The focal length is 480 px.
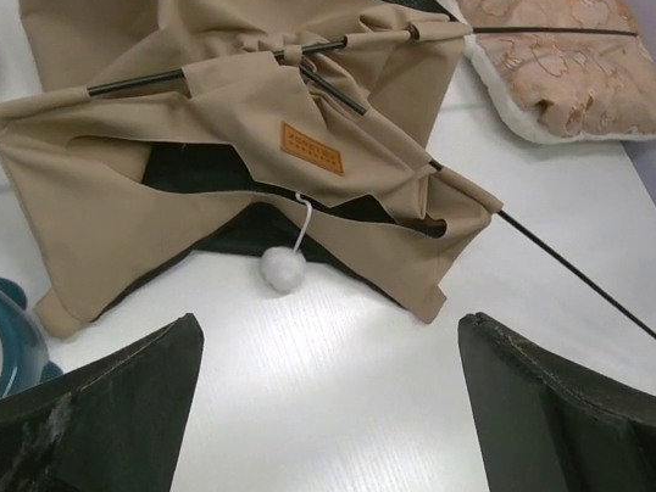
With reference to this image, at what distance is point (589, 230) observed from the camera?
2.228ft

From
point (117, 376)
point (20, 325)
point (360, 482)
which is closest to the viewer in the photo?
point (117, 376)

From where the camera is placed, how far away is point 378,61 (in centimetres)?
45.7

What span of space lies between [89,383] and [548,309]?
1.942 feet

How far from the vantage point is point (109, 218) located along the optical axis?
35.2 centimetres

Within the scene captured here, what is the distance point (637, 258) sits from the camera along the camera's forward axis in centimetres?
70.1

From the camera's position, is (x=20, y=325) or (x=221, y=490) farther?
(x=221, y=490)

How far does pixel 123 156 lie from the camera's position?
0.39 meters

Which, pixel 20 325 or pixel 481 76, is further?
pixel 481 76

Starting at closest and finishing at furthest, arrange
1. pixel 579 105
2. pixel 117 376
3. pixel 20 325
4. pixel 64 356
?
pixel 117 376
pixel 20 325
pixel 64 356
pixel 579 105

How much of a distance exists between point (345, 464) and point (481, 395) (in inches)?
12.96

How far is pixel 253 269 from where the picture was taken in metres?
0.45

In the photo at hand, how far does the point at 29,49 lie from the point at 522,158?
60.0 cm

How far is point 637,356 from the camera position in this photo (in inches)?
24.42

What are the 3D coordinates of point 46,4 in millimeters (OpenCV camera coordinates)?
(-230, -198, 406)

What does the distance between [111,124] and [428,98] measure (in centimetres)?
30.3

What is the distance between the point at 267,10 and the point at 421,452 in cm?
45.0

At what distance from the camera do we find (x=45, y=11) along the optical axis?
41.1 centimetres

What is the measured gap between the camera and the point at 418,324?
49.9cm

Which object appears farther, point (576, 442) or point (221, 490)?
point (221, 490)

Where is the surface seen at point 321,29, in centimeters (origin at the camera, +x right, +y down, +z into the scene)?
(-0.6, -20.4, 45.6)

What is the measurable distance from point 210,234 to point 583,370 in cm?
35.9

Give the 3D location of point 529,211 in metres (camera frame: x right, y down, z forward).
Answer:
(0.277, -0.047, 0.643)
